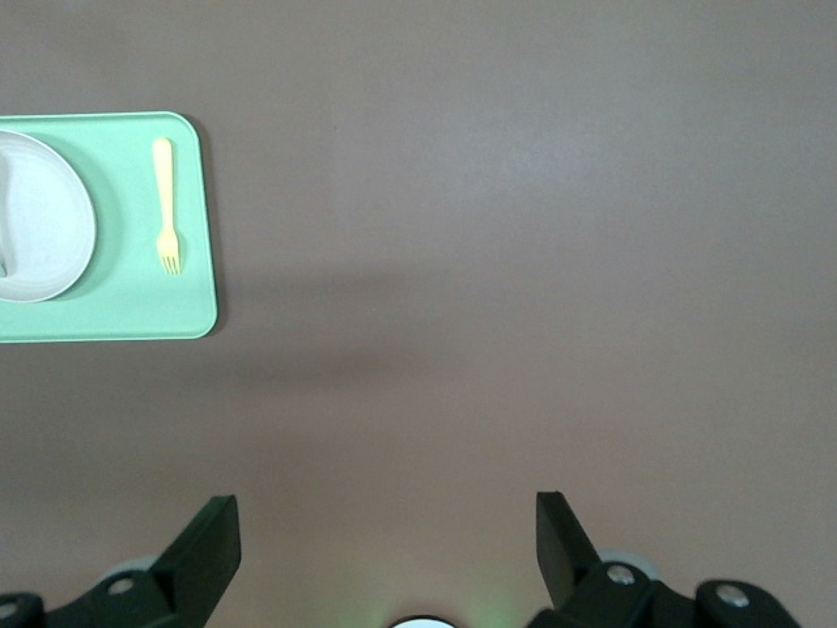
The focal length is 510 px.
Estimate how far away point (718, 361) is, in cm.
62.1
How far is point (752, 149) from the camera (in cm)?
56.9
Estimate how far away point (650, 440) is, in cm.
64.4
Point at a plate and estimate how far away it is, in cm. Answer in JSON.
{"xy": [45, 221], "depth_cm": 59.8}
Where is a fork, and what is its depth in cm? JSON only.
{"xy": [166, 204], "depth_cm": 59.1}
